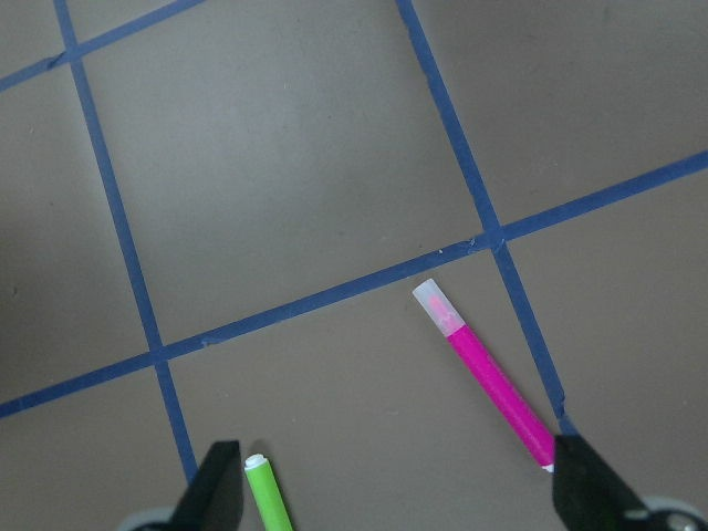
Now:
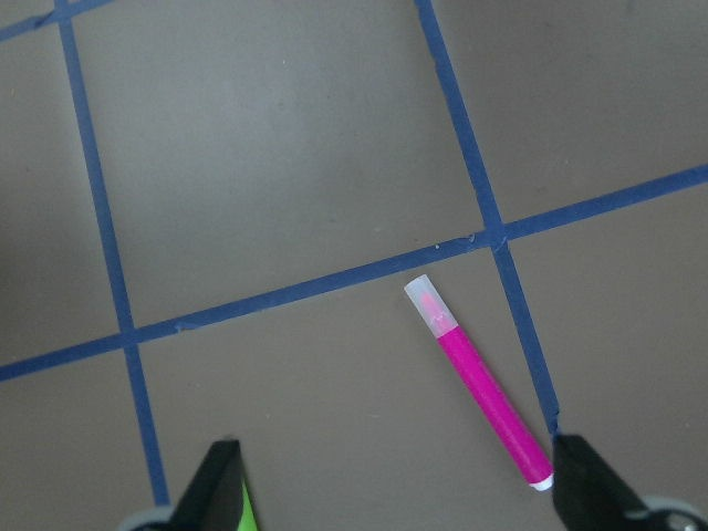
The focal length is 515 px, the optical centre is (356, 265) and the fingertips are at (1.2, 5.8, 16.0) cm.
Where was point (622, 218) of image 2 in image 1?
[612, 213]
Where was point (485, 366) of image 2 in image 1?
[493, 360]
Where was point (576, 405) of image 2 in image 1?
[581, 390]
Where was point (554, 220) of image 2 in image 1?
[548, 220]
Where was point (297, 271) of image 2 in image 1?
[311, 283]
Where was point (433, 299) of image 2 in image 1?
[440, 300]
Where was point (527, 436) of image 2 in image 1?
[536, 422]
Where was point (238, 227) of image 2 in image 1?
[253, 245]
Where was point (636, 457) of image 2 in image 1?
[640, 436]
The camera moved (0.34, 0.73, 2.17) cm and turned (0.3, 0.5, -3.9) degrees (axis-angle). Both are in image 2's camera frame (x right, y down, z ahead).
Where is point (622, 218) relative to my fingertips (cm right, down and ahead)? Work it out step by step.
Match in image 1: (612, 213)
Lens distortion: small
Corrected for the turn = (612, 213) rotated by (-0.3, -0.5, 3.9) degrees = (609, 233)
Parallax in y = 233 - 218 = 15 px
Pixels from centre = 233 - 265 = -32 px
Depth = (focal length * move down - pixels from centre * move ahead) / parallax = (515 * 0.73 - (-32) * 2.17) / 15 = (375.95 - (-69.44)) / 15 = 445.39 / 15 = 29.7 cm
Right of the camera = (x - centre x) * depth / focal length = (622 - 356) * 29.7 / 515 = 15.3 cm
Down from the camera = (y - centre y) * depth / focal length = (218 - 265) * 29.7 / 515 = -2.7 cm
Offset = (right, down, depth) - fingertips = (15.3, -2.7, 29.7) - (1.2, 5.8, 16.0) = (14.1, -8.5, 13.7) cm
Between the fingers? no
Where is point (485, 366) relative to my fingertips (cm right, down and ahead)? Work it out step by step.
Match in image 1: (493, 360)
Lens distortion: small
Corrected for the turn = (493, 360) rotated by (-0.3, -0.5, 3.9) degrees = (481, 372)
Parallax in y = 372 - 366 = 6 px, too small to triangulate
Depth by eye: about 29.0 cm
Right of the camera = (x - centre x) * depth / focal length = (485 - 356) * 29.0 / 515 = 7.3 cm
Down from the camera = (y - centre y) * depth / focal length = (366 - 265) * 29.0 / 515 = 5.7 cm
Offset = (right, down, depth) - fingertips = (7.3, 5.7, 29.0) - (1.2, 5.8, 16.0) = (6.1, -0.1, 13.0) cm
Between the fingers? no
